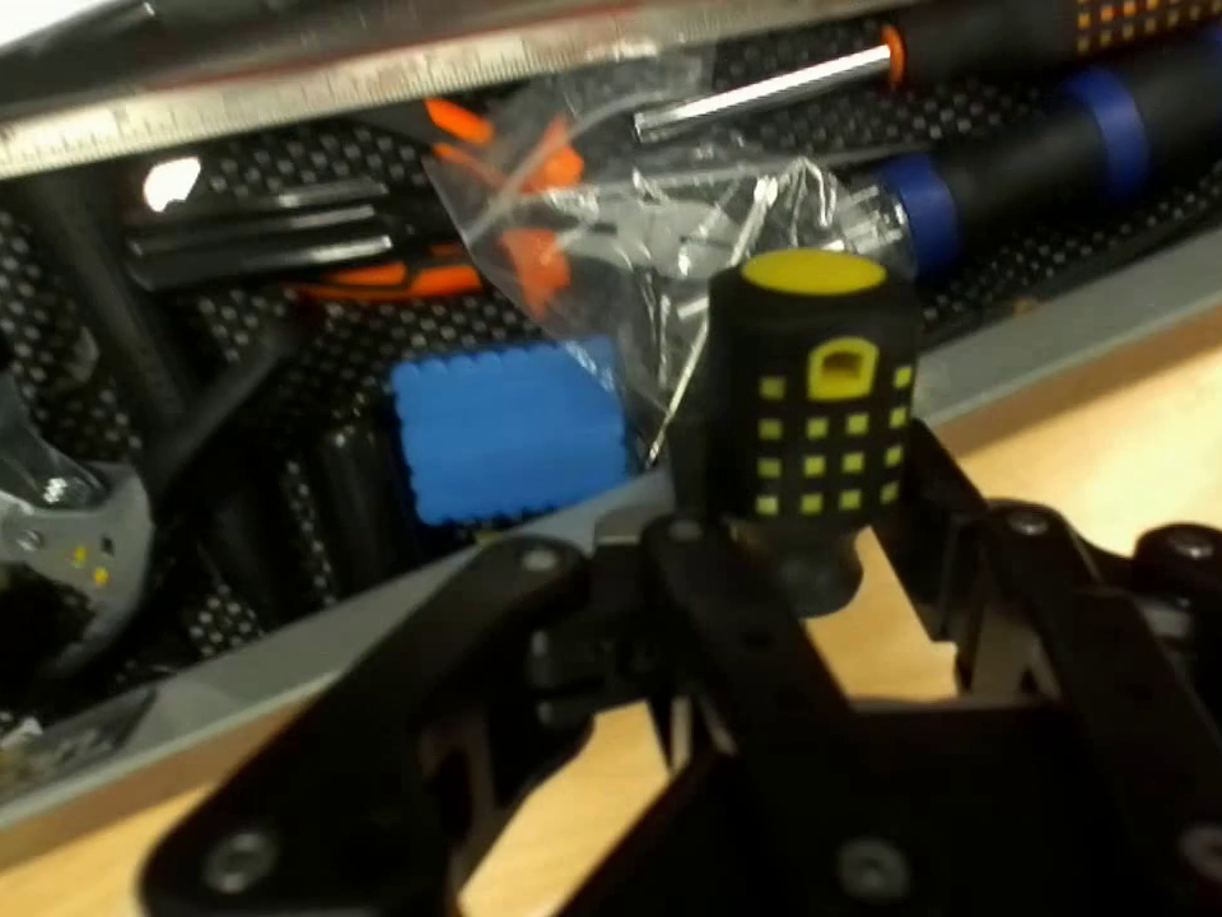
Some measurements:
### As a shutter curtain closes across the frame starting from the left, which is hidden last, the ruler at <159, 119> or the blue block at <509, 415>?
the blue block

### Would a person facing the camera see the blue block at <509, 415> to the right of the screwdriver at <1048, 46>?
yes

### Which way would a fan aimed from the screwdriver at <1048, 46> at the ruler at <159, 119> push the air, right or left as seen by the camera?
left

